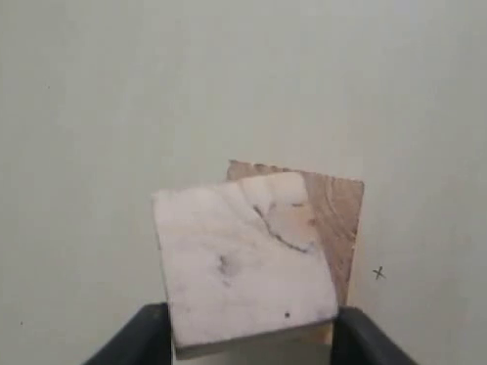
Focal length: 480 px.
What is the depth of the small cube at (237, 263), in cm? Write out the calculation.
Real size ≈ 3.9 cm
Opposite edges: (163, 275), (322, 251)
Size in pixels = √((322 − 163)² + (275 − 251)²) = 161 px
Depth = focal length × real size / size in pixels = 480 × 3.9 / 161 = 11.6 cm
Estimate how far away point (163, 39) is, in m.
0.39
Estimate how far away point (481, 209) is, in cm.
33.9
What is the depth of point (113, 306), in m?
0.36
